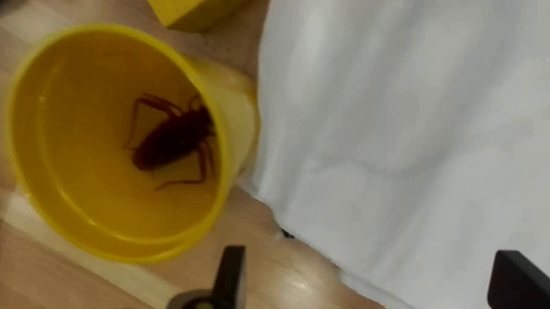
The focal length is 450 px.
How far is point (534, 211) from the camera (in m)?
0.263
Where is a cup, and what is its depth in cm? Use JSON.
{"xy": [99, 189], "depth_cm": 20.8}
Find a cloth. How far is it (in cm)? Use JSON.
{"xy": [447, 150], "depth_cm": 25.8}
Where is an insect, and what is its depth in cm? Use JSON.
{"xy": [171, 142], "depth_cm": 24.8}
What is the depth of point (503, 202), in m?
0.264
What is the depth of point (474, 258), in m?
0.278
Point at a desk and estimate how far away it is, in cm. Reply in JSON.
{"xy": [294, 303], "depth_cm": 31.6}
